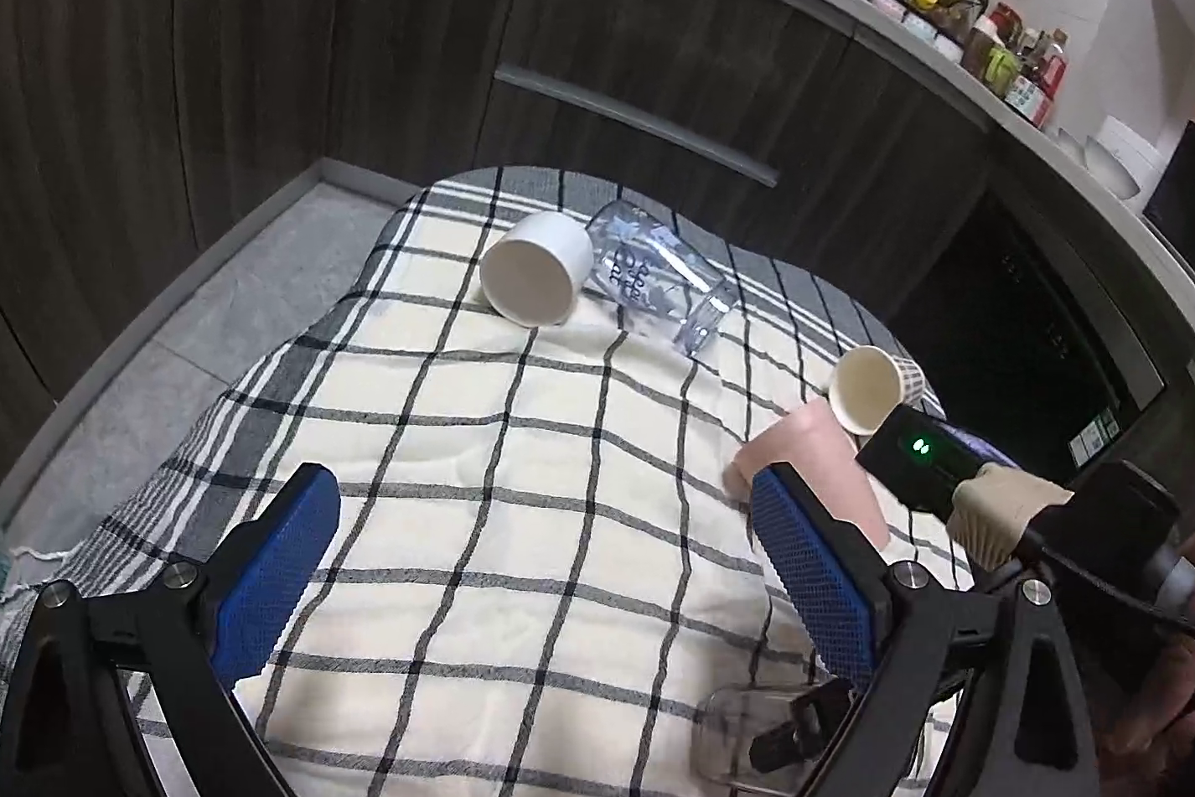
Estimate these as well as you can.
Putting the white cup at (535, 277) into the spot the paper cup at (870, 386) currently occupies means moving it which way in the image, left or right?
Right.
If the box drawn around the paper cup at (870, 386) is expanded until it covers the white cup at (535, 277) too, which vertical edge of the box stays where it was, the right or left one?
Right.
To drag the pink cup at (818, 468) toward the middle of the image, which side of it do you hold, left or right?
Left.
